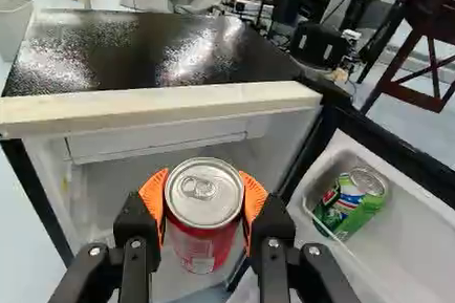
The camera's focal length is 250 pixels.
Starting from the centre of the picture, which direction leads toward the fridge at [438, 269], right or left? Right.
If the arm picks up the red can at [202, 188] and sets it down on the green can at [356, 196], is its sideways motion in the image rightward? Yes.
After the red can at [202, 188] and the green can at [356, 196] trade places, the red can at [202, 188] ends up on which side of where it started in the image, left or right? Right.
